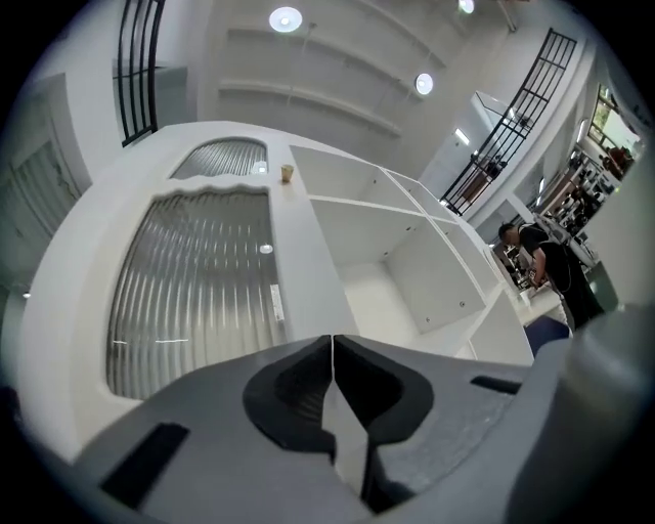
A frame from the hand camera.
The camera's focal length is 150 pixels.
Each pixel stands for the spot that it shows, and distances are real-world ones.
The estimated distance from the spot at [267, 168] to the spot at [465, 215] is 436.1 cm.
The camera's distance to the spot at [377, 127] is greater than its distance to the spot at [204, 183] by 352.1 cm.
The distance of the spot at [377, 127] from the spot at [204, 183] is about 552.9 cm.
The distance from the spot at [334, 121] to the spot at [299, 270] is 514.9 cm.
In this image, the depth of the spot at [356, 231] is roughly 39.0 cm.
Looking through the camera, the spot at [334, 121] is about 345.7 cm away.
Comparing how far the spot at [299, 270] and the spot at [267, 168] are from the camera, the nearer is the spot at [299, 270].
The distance between the lens and the spot at [465, 215] is 289.3 cm.
